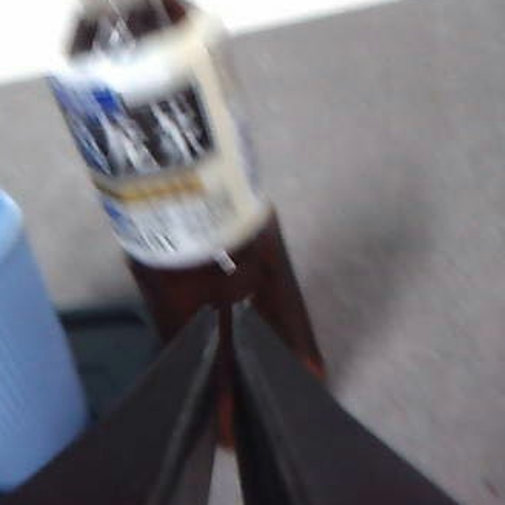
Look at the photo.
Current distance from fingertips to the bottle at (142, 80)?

About 96 millimetres

